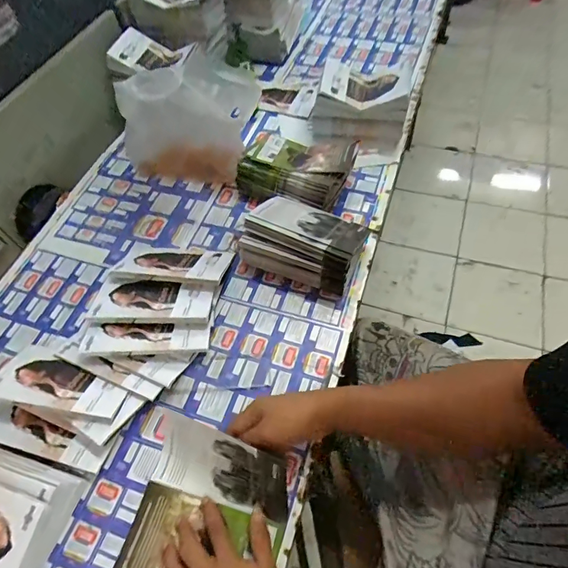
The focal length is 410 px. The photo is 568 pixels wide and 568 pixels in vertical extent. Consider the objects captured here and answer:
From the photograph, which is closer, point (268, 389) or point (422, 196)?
point (268, 389)

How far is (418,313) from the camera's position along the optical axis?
4.609ft

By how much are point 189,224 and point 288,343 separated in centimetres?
30.1

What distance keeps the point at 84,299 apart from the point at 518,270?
4.685 ft

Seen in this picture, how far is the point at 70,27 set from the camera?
0.970 meters

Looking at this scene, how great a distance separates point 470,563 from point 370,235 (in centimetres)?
46.3

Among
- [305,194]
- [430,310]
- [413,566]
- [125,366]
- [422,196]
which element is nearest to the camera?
[413,566]

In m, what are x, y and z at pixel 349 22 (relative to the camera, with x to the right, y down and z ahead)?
(0.172, -0.693, 1.074)

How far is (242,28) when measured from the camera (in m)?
0.893

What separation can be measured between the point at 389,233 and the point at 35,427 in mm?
1353

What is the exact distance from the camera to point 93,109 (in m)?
0.922

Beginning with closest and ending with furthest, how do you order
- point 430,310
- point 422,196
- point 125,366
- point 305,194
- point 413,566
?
point 413,566, point 125,366, point 305,194, point 430,310, point 422,196

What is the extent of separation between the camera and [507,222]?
60.44 inches

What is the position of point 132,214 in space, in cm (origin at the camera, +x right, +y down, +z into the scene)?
(-28.5, -13.0, 76.7)

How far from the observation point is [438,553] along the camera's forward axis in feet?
1.378

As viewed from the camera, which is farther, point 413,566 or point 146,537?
point 146,537

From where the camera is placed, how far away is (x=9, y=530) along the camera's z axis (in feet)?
1.459

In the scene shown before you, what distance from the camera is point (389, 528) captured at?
18.08 inches

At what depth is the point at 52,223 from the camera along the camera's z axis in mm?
778

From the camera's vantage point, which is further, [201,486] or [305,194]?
[305,194]

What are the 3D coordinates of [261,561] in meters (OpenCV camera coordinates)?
(-0.024, 0.298, 0.434)

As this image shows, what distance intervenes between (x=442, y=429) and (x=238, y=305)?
13.67 inches

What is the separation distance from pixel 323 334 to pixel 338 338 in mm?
25
